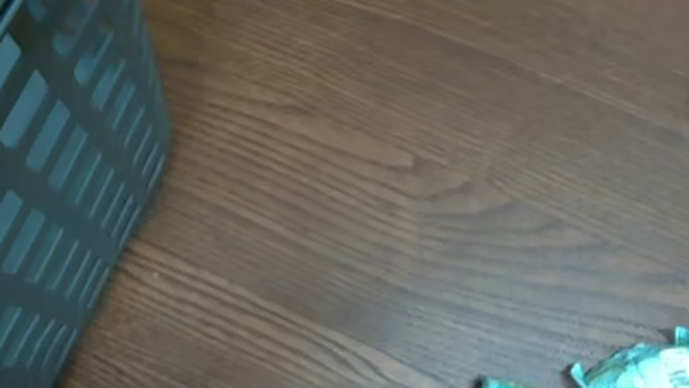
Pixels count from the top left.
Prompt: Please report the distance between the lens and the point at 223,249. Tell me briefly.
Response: The estimated depth of the point at 223,249 from the camera is 437 millimeters.

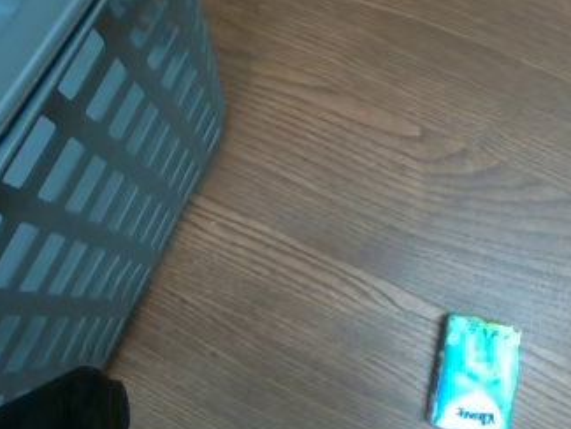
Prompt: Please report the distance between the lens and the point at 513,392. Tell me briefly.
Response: The estimated depth of the point at 513,392 from the camera is 366 millimeters.

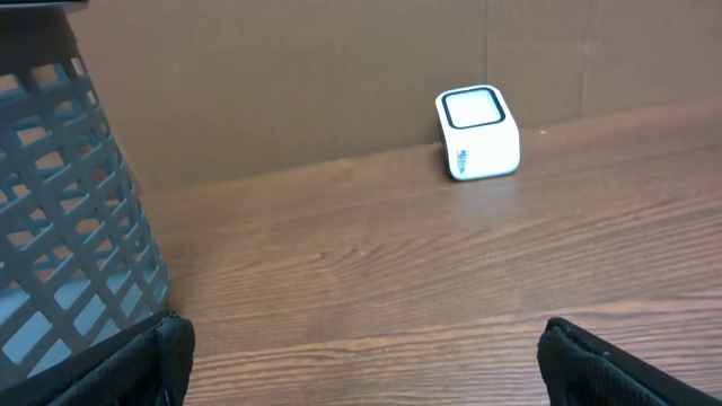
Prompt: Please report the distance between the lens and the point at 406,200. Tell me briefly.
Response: The estimated depth of the point at 406,200 from the camera is 473 millimeters.

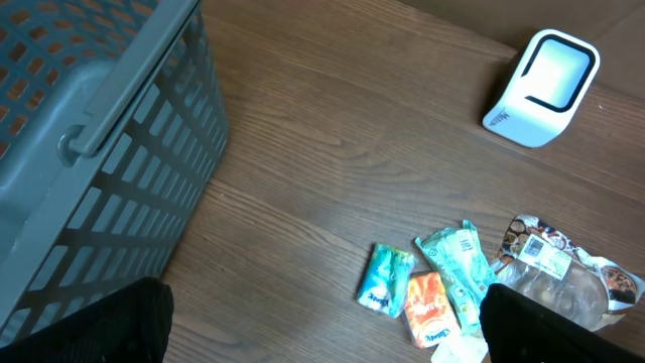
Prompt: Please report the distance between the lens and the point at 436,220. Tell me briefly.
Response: The estimated depth of the point at 436,220 from the camera is 434 millimeters.

